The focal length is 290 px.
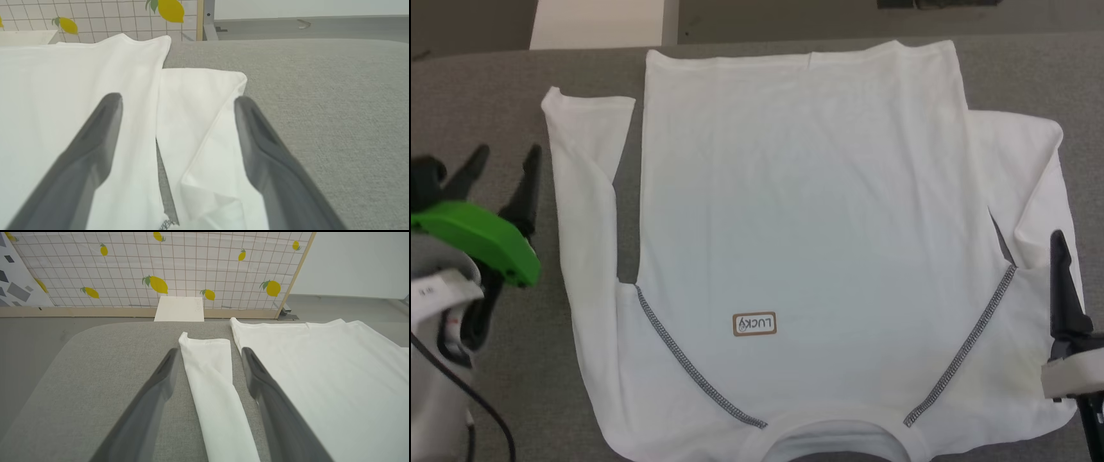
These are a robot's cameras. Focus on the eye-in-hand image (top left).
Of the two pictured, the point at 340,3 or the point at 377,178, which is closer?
the point at 377,178

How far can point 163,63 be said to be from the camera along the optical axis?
0.34m

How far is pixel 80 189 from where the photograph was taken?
69 mm

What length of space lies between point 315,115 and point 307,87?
0.05 metres

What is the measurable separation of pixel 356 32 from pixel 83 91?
3.845 feet

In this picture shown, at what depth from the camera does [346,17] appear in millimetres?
1099

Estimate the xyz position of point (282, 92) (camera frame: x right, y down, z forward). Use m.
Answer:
(0.080, -0.024, 0.308)

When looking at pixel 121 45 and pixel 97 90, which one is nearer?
pixel 97 90

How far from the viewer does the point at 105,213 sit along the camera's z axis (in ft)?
0.65

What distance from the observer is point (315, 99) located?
11.93 inches

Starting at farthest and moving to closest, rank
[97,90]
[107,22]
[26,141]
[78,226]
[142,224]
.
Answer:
[107,22] → [97,90] → [26,141] → [142,224] → [78,226]

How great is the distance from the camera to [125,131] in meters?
0.25

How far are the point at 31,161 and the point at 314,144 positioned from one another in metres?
0.23

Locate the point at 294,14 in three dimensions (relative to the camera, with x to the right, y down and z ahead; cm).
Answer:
(33.7, -37.6, 107.2)

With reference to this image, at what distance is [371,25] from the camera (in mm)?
1146

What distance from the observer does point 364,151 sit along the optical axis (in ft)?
0.85

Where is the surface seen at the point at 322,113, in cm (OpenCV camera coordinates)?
(11.0, -0.2, 28.7)

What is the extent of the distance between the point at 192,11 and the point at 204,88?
2.033 ft

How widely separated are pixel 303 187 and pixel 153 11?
85.0 cm

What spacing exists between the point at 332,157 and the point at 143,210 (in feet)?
0.51

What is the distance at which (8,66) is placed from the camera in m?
0.33

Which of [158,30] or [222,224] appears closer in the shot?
[222,224]

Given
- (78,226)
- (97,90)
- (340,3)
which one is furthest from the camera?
(340,3)
